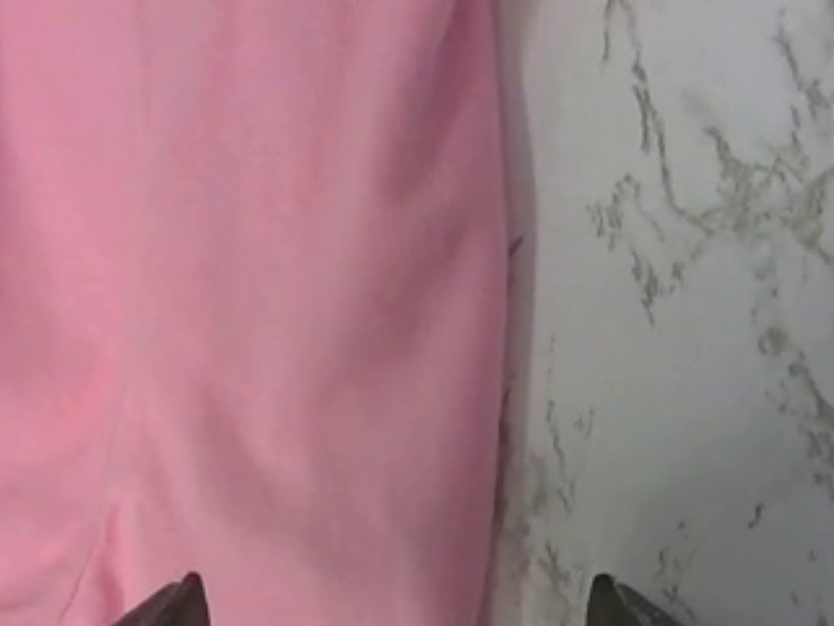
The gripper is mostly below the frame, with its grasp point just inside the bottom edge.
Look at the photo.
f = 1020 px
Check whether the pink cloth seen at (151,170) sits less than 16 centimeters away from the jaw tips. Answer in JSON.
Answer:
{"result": true}
